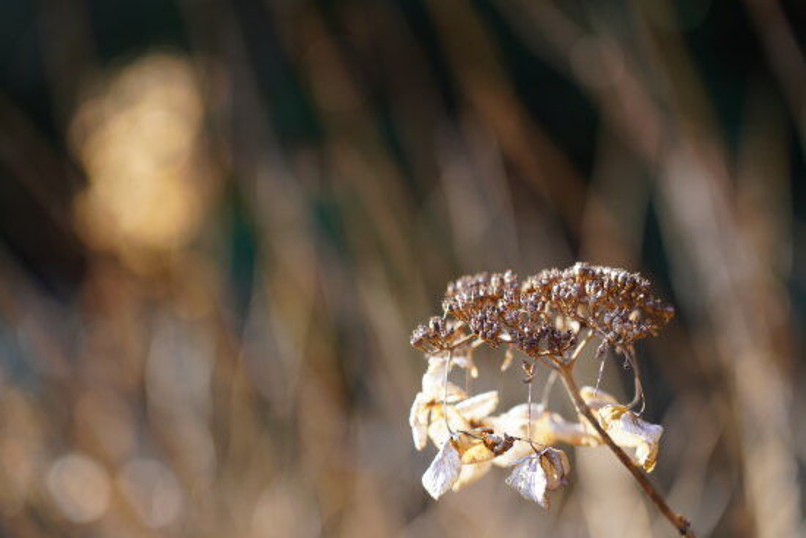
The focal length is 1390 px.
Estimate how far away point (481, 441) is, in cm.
46.1
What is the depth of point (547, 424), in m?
0.519
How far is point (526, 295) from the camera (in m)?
0.484
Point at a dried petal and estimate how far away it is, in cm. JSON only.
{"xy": [632, 434], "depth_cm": 46.1}
